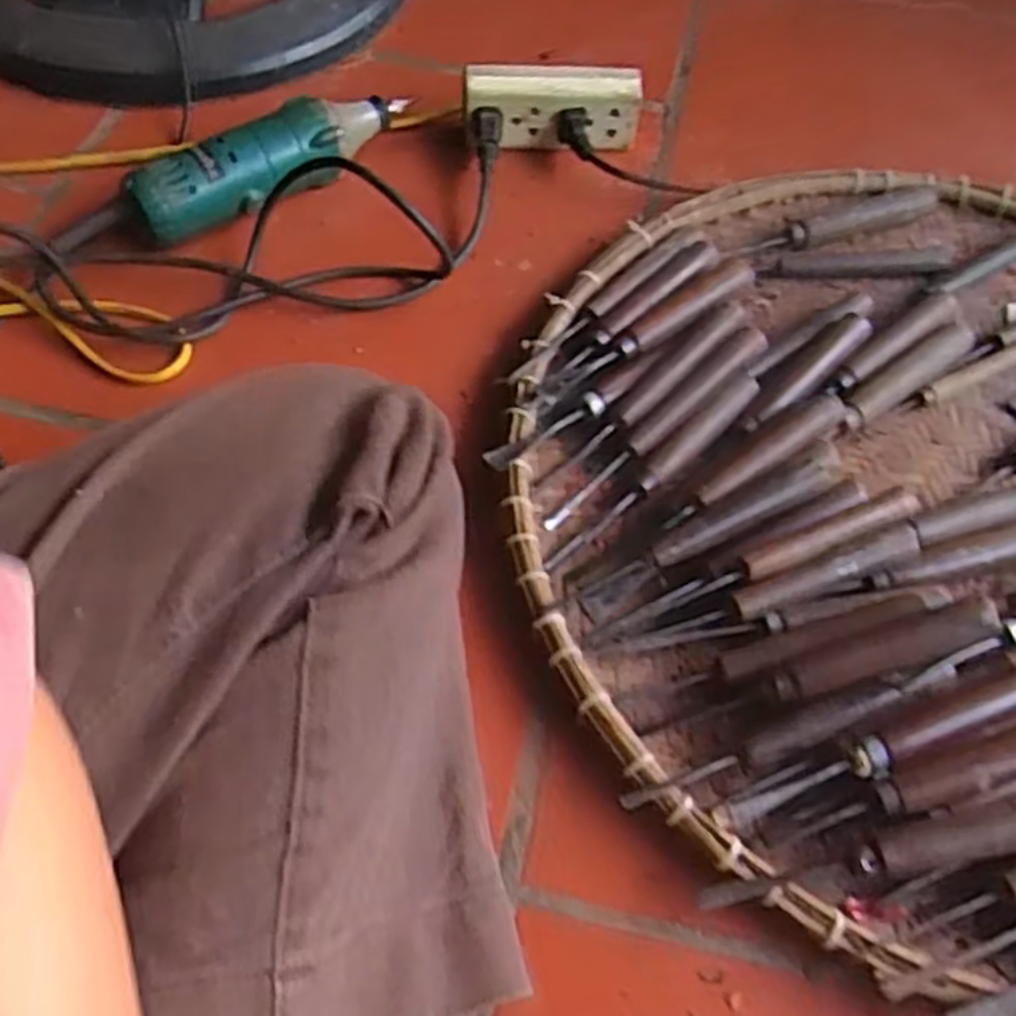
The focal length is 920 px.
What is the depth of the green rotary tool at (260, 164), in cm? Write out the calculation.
Edge pixels: (142, 217), (407, 99)
True size parallel to the image plane ≈ 20.1 cm
Size in the image = √((407 - 142)² + (217 - 99)²) = 290 px
Distance = focal length × true size / size in the image = 920 × 20.1 / 290 = 63.8 cm
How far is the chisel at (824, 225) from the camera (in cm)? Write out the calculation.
Edge pixels: (733, 251), (938, 197)
True size parallel to the image plane ≈ 14.8 cm
Size in the image = √((938 - 733)² + (251 - 197)²) = 212 px
Distance = focal length × true size / size in the image = 920 × 14.8 / 212 = 64.2 cm
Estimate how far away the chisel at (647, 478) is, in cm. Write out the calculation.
Edge pixels: (553, 571), (755, 378)
True size parallel to the image plane ≈ 15.9 cm
Size in the image = √((755 - 553)² + (571 - 378)²) = 279 px
Distance = focal length × true size / size in the image = 920 × 15.9 / 279 = 52.4 cm
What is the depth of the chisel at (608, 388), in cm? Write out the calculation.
Edge pixels: (490, 468), (746, 315)
True size parallel to the image plane ≈ 17.2 cm
Size in the image = √((746 - 490)² + (468 - 315)²) = 298 px
Distance = focal length × true size / size in the image = 920 × 17.2 / 298 = 53.1 cm
